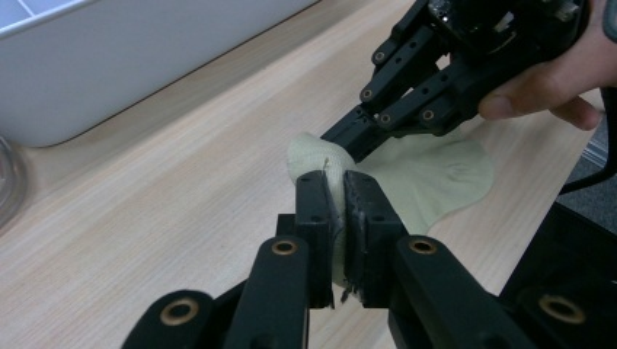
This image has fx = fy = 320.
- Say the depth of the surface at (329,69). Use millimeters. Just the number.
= 251
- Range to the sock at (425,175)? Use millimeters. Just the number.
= 209
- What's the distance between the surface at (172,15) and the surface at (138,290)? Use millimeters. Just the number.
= 156
